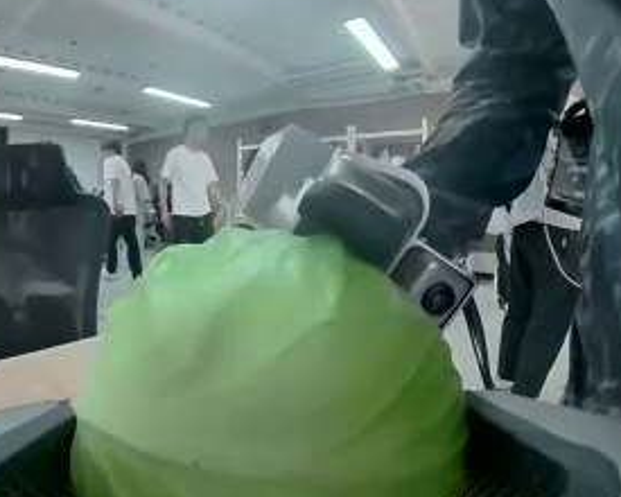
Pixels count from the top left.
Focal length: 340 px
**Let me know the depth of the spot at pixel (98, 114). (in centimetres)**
437.2 cm

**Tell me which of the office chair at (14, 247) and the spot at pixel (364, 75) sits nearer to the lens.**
the office chair at (14, 247)

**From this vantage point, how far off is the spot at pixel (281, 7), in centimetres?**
285.0 cm

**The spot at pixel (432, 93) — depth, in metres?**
4.295 m

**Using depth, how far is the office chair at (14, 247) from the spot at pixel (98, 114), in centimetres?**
491.7 cm

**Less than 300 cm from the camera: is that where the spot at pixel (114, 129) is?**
no

